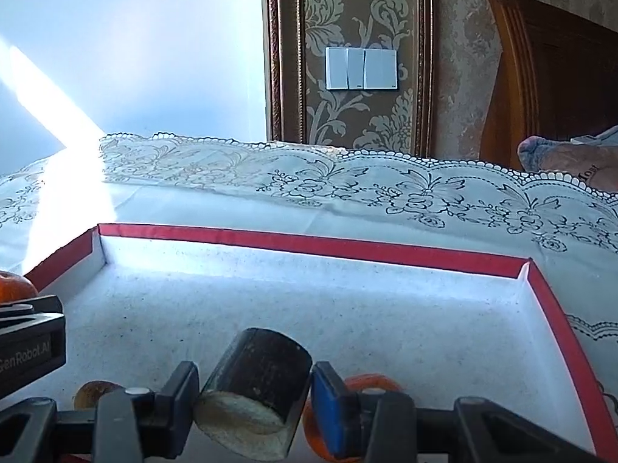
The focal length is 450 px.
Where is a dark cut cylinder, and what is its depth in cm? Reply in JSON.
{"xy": [248, 406], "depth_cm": 11.8}
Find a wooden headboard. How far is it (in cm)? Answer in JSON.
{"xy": [569, 77], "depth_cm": 99.8}
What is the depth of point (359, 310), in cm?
27.4
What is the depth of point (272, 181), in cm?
50.5
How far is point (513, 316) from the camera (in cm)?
25.8
